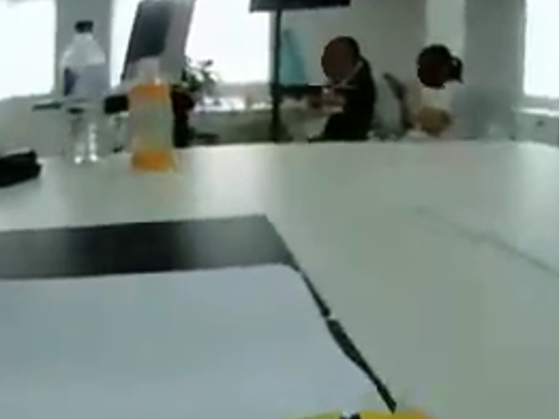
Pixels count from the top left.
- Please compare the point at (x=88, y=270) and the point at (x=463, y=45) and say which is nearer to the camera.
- the point at (x=88, y=270)
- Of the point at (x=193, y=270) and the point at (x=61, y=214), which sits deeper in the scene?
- the point at (x=61, y=214)
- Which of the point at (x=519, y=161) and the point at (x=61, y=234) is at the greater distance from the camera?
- the point at (x=519, y=161)
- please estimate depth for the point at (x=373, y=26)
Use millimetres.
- 4239 millimeters
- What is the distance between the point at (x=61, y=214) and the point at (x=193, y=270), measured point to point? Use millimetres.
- 206 millimeters
